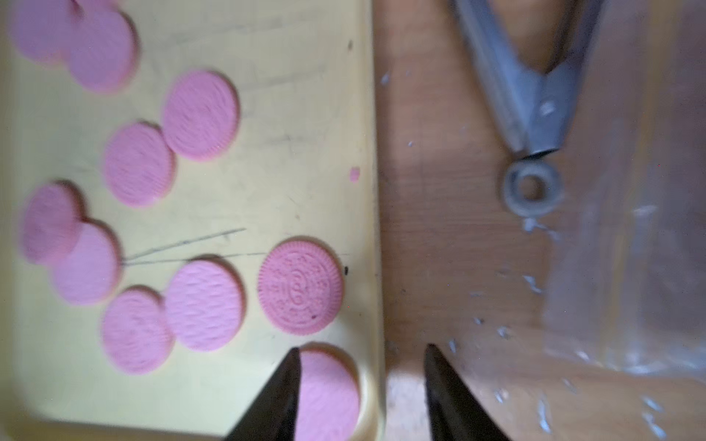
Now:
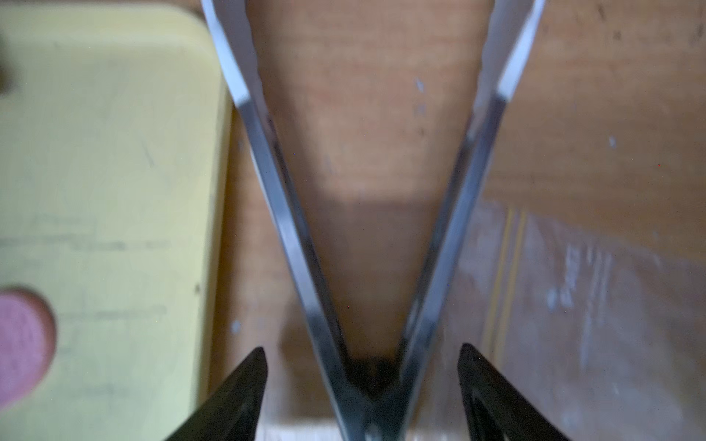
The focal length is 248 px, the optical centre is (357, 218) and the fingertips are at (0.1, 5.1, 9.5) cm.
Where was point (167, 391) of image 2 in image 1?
[335, 133]
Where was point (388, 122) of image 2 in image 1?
out of view
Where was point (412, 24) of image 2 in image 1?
out of view
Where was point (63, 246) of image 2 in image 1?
[231, 32]
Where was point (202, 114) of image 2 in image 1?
out of view
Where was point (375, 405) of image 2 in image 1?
[547, 77]
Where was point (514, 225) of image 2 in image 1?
out of view
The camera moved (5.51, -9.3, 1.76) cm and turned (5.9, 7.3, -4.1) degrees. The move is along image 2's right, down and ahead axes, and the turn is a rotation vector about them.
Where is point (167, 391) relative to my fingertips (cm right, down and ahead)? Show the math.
Same point in image 1: (335, 133)
Lens distortion: small
Corrected for the turn = (335, 133) rotated by (-5.9, -7.3, 4.1) degrees = (309, 157)
Shift in y = 157 - 391 = -234 px
Pixels from centre = 157 - 218 = -61 px
Depth = (focal length * move down - pixels from centre * move ahead) / shift = (248 * (-9.3) - (-61) * 1.76) / (-234) = (-2306.4 - (-107.36)) / (-234) = -2199.04 / (-234) = 9.4 cm
Right of the camera ≈ -7.3 cm
Down from the camera ≈ 6.2 cm
From the fingertips = (right, down, depth) - fingertips = (-7.3, 6.2, 9.4) - (0.1, 5.1, 9.5) = (-7.4, 1.1, -0.1) cm
If I closed now, would that point be between the fingertips? no
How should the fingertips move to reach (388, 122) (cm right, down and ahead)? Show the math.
Same point in image 1: out of view, so can't triangulate
Depth by eye ≈ 11.6 cm
Right of the camera ≈ 1.5 cm
Down from the camera ≈ -4.2 cm
From the fingertips = (right, down, depth) - fingertips = (1.5, -4.2, 11.6) - (0.1, 5.1, 9.5) = (1.4, -9.3, 2.1) cm
If I closed now, would that point be between the fingertips? no
